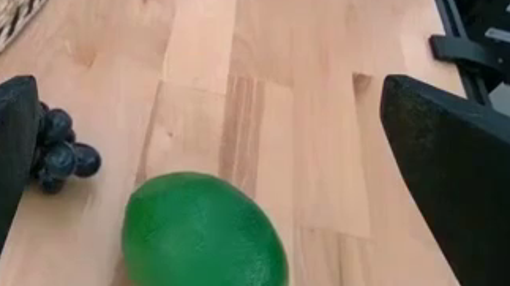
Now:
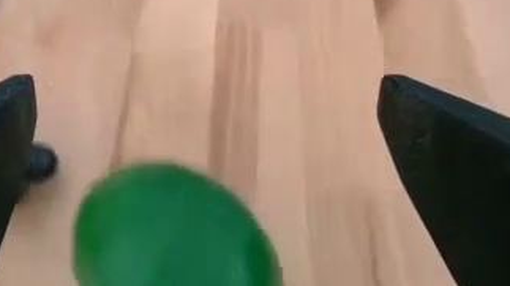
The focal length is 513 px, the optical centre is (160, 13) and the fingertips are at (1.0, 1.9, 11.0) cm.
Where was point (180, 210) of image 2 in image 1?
[220, 212]
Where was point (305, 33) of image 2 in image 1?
[299, 96]
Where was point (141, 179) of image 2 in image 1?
[187, 184]
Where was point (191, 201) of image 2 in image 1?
[228, 206]
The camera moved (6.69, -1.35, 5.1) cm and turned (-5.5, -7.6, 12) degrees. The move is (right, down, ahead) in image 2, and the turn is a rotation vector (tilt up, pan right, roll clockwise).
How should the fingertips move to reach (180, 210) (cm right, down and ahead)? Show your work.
Match in image 1: (220, 212)
Lens distortion: small
Corrected for the turn = (220, 212) rotated by (5.5, 7.6, -12) degrees = (322, 139)
Shift in x = 322 − 180 = 142 px
Pixels from centre = 322 − 160 = 162 px
Depth = (focal length × move right − pixels from centre × move ahead) / shift = (513 × 6.69 − 162 × 5.1) / 142 = (3431.97 − 826.2) / 142 = 2605.77 / 142 = 18.4 cm
Right of the camera = (x − centre x) × depth / focal length = (180 − 160) × 18.4 / 513 = 0.7 cm
Down from the camera = (y − centre y) × depth / focal length = (210 − 13) × 18.4 / 513 = 7.1 cm
Offset = (right, down, depth) − fingertips = (0.7, 7.1, 18.4) − (1.0, 1.9, 11.0) = (-0.3, 5.2, 7.4) cm
Is that point where the fingertips would close? no
